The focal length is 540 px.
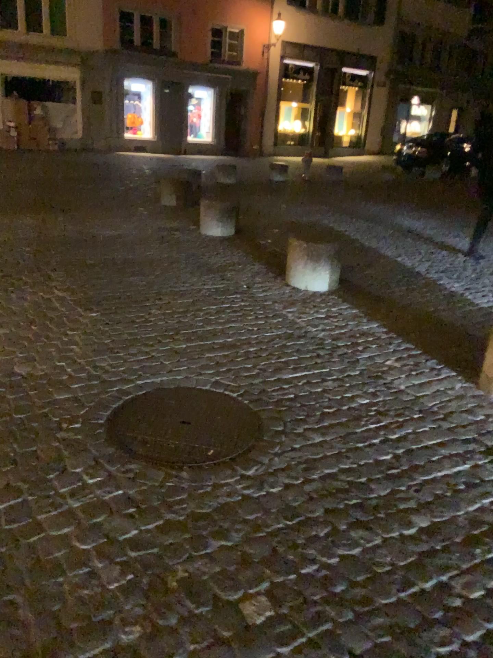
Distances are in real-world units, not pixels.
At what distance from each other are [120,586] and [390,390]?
6.21 feet

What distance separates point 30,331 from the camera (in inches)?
136

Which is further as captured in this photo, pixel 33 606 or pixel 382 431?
pixel 382 431

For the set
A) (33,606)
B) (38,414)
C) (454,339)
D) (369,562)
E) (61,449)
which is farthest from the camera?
(454,339)

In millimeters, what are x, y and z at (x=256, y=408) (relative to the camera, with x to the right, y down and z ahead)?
(57, 440, 2730)

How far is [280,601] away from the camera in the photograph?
1.63 metres

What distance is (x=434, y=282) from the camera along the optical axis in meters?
4.97

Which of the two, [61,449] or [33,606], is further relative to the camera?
[61,449]

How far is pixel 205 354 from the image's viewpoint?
331 cm

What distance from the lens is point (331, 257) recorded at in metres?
4.86

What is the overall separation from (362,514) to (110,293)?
2862 millimetres

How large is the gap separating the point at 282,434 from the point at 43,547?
3.77 ft

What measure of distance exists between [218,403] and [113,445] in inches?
23.6

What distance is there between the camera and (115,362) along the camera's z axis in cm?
312

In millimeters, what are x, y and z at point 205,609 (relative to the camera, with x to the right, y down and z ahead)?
(-118, 847, 1588)

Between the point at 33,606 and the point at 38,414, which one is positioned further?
the point at 38,414

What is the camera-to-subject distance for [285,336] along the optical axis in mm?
3697

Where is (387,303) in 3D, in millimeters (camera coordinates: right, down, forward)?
(1183, -154, 4480)

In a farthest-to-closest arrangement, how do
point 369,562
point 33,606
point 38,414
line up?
point 38,414
point 369,562
point 33,606

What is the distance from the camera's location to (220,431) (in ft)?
8.22

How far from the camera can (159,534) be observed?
186 cm

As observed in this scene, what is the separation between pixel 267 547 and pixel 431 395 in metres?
1.58

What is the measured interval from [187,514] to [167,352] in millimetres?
1457
